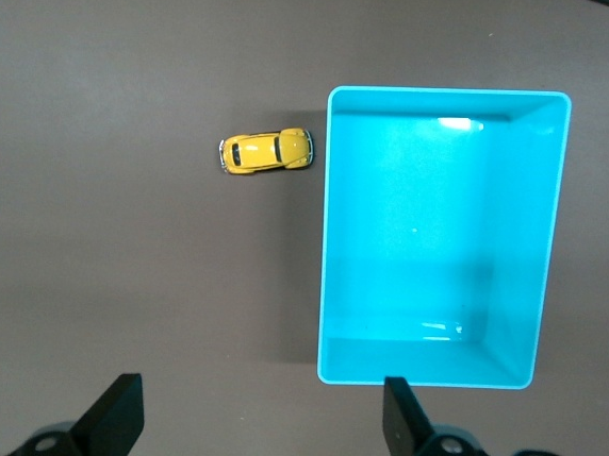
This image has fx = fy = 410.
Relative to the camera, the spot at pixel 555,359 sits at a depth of 0.556 metres.
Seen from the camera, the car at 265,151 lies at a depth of 0.484 metres.
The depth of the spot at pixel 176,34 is 0.493 metres.
